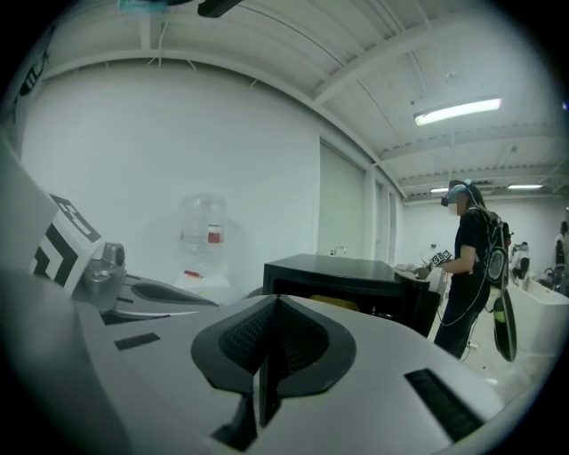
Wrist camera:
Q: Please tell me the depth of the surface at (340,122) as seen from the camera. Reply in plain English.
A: About 148 cm.
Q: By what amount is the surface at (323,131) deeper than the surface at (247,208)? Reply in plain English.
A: by 55 cm
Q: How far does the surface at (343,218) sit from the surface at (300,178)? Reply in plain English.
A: About 110 cm.
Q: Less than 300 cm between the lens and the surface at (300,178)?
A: Yes.
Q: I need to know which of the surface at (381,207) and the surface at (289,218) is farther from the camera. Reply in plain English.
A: I think the surface at (381,207).
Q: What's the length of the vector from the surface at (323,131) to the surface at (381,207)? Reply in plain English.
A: I get 255 cm.
